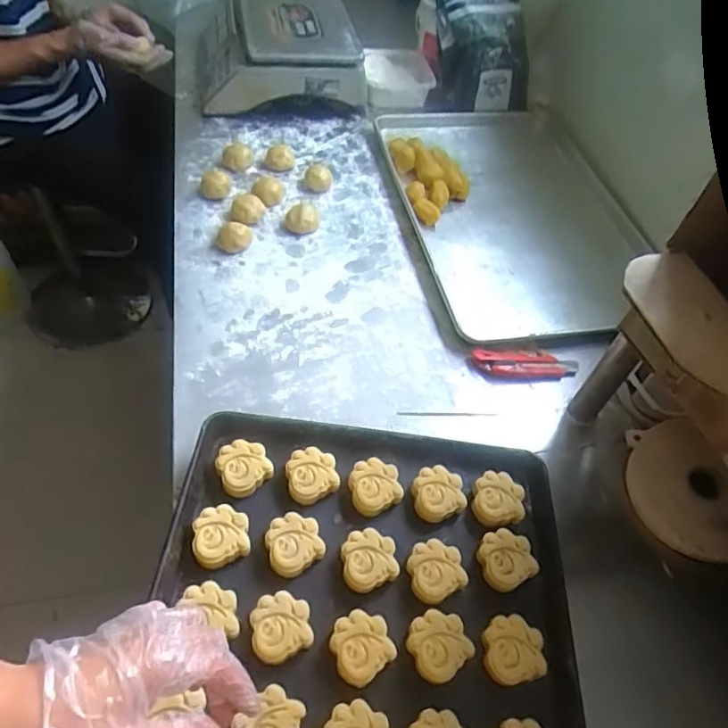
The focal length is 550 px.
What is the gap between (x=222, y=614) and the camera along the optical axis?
51.9 centimetres

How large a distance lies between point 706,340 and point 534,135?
86.1 centimetres

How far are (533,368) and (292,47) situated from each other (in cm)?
78.6

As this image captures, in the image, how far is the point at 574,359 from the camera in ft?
2.65

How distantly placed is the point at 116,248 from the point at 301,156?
895mm

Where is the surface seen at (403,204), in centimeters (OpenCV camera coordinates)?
(7.0, -28.1, 97.3)

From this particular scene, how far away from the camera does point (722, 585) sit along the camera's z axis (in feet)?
2.02

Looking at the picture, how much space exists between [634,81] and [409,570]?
107.2 cm

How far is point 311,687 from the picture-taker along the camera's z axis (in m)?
0.51

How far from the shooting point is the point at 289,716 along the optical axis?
47.2 centimetres

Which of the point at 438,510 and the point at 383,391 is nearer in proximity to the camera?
the point at 438,510

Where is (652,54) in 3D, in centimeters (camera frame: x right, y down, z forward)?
(56.4, -60.4, 107.8)

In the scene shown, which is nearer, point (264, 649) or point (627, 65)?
point (264, 649)

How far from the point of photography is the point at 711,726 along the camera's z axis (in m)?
0.54

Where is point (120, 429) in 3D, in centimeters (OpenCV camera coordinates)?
(-85.5, 23.1, 194.0)

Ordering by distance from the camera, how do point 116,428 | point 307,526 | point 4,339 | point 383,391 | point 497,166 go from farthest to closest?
point 116,428, point 4,339, point 497,166, point 383,391, point 307,526

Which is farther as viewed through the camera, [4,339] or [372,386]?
[4,339]

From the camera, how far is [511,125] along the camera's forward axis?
1154 millimetres

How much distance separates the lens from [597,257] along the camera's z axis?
0.94 m

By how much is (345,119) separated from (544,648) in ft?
3.37

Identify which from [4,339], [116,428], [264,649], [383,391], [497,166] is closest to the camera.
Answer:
[264,649]

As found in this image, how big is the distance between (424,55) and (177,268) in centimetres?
79.5

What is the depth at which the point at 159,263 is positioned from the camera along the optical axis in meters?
1.75
